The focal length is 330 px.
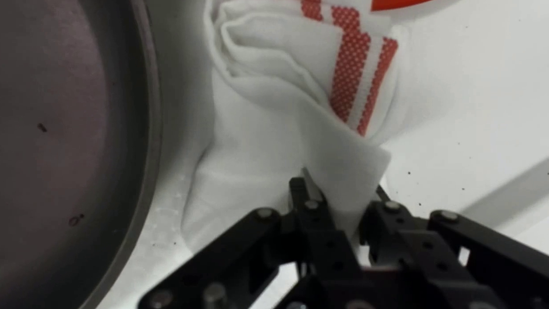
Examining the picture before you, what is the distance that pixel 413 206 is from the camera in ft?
0.742

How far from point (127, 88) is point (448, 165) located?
210 mm

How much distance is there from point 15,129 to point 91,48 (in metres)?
0.065

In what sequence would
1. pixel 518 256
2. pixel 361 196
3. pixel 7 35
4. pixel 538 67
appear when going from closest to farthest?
pixel 518 256, pixel 361 196, pixel 7 35, pixel 538 67

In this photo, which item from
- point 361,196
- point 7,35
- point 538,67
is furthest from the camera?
point 538,67

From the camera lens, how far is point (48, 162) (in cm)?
19.1

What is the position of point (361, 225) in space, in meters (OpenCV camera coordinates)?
(0.037, 0.031, 0.140)

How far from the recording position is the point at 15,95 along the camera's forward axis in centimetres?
18.3

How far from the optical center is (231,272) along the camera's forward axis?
0.091 metres

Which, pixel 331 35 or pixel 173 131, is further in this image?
pixel 173 131

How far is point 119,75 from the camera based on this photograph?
0.182 m

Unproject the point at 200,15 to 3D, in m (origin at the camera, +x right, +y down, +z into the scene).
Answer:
(-0.042, -0.079, 0.187)

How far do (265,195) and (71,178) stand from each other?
121mm

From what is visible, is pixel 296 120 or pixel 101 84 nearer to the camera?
pixel 296 120

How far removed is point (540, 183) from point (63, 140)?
317mm

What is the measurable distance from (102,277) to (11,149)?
0.098 metres

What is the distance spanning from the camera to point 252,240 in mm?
104

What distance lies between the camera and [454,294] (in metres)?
0.077

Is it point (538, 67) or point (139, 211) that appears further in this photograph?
point (538, 67)

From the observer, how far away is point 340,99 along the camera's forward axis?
153 mm

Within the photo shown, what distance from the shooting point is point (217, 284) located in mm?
86

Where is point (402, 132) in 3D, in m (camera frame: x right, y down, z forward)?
(0.083, -0.014, 0.213)

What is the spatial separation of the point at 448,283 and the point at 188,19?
178 millimetres
